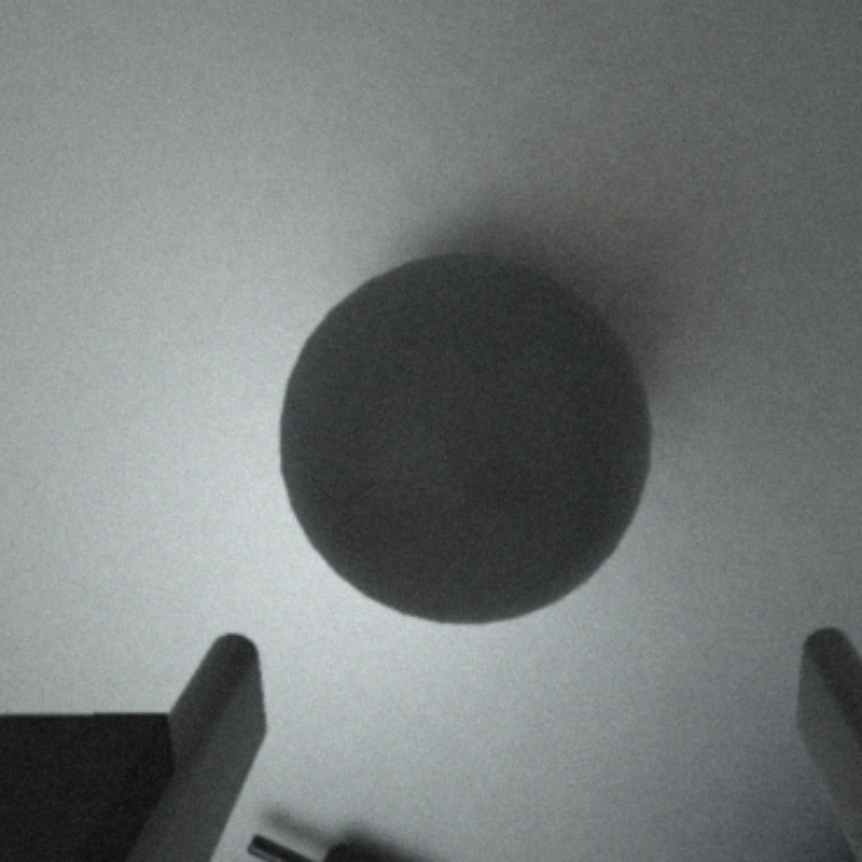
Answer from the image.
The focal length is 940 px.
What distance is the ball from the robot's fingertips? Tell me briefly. approx 3.3 centimetres
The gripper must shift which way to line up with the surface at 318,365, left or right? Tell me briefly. Hmm, left.
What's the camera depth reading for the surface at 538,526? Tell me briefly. About 13.5 centimetres from the camera.
